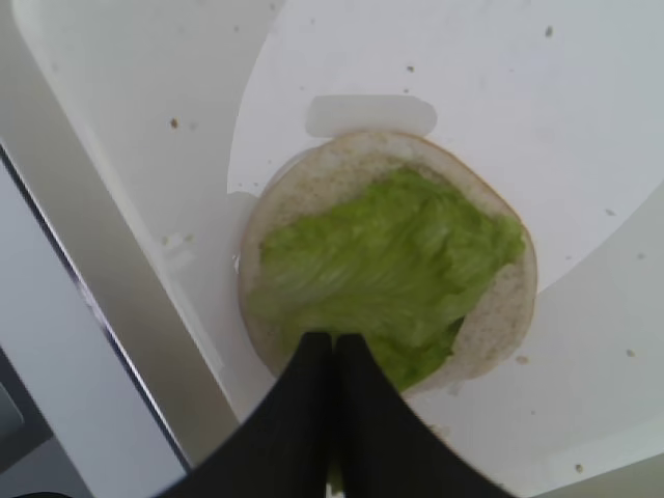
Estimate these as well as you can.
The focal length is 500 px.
Prompt: From the camera, how far is point x=381, y=138? Reply in plain English.
Response: 14.6 centimeters, roughly.

Prompt: distance camera point x=76, y=78
Reply in plain English.
Response: Point x=76, y=78 sits about 16.1 centimeters away.

Prompt: Less than 30 centimeters between the lens and point x=278, y=99? (Y/N)
Response: Y.

Prompt: I'd like the distance from the camera to point x=625, y=84. Reply in plain English.
Response: The depth is 14.8 centimeters.

Prompt: Let me check the distance from point x=76, y=78 to point x=278, y=99. Reply in plain English.
Response: approx 6.5 centimeters

Prompt: Based on this photo, what's the distance between point x=625, y=84 and point x=381, y=138? Reply in plain English.
Response: roughly 7.3 centimeters

Prompt: What's the depth to point x=154, y=46? Reply in plain English.
Response: Roughly 15.6 centimeters.

